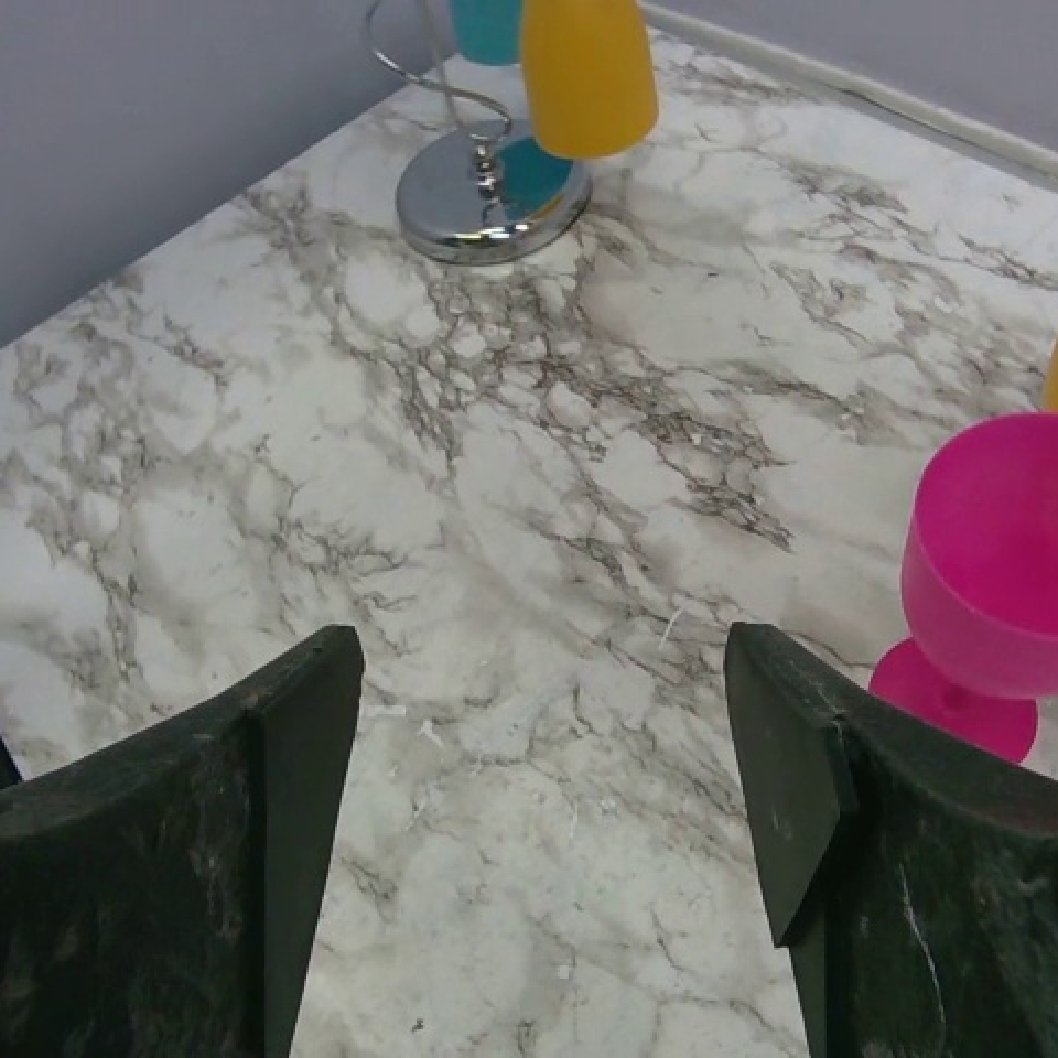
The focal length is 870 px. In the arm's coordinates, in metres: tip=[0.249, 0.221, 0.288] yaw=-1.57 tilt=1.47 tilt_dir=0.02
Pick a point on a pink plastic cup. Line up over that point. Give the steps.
Pink plastic cup: pixel (1054, 541)
Spot straight below the gripper: (655, 922)
Error right in the picture: about 0.162 m
Error up in the picture: about 0.105 m
Picture right, in the arm's axes = (cos(yaw), sin(yaw)) = (cos(-1.57), sin(-1.57)) = (0.001, -1.000)
Picture up, in the arm's axes = (-sin(yaw), cos(yaw)) = (1.000, 0.001)
Move = error right * picture right + error up * picture up = 0.162 * (0.001, -1.000) + 0.105 * (1.000, 0.001) = (0.105, -0.162) m
Target = tip + move = (0.249, 0.221) + (0.105, -0.162) = (0.354, 0.059) m
Distance to move = sqrt(0.105^2 + (-0.162)^2) = 0.193 m
Lined up before the move (within 0.02 m)? 0.193 >= 0.02, so no
